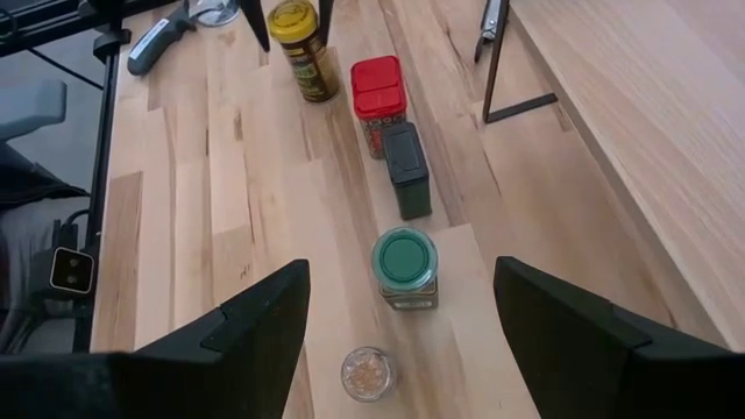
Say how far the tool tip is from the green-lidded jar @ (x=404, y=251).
Close to 6.0in.
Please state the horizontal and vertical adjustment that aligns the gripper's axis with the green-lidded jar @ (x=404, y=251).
Go 0.5in right and 2.5in down.
